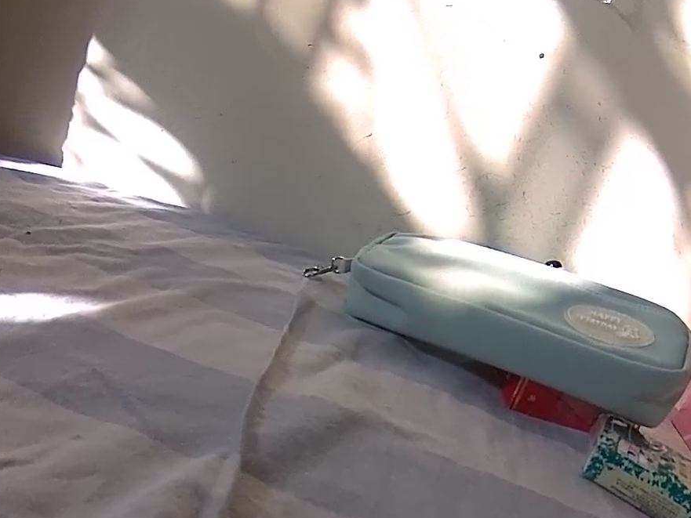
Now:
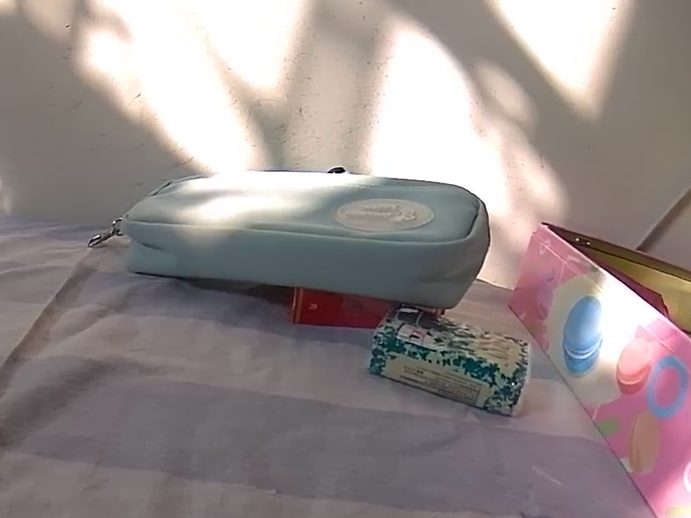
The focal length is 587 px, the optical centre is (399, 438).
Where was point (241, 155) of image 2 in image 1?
[458, 222]
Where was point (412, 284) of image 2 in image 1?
[630, 400]
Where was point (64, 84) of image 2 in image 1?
[296, 101]
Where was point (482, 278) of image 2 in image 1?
hidden
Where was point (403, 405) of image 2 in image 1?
[616, 515]
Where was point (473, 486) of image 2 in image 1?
out of view
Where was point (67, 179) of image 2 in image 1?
[277, 196]
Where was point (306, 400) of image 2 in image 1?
[541, 495]
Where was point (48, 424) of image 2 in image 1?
[313, 470]
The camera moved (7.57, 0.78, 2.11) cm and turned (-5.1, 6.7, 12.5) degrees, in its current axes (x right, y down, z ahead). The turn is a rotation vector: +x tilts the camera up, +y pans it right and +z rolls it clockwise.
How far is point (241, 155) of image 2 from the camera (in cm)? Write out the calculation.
In image 1: (458, 222)
Lens distortion: too large to triangulate
Depth ≈ 40.2 cm
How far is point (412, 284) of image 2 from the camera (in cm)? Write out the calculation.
In image 1: (630, 400)
Lens distortion: too large to triangulate
Depth ≈ 29.8 cm
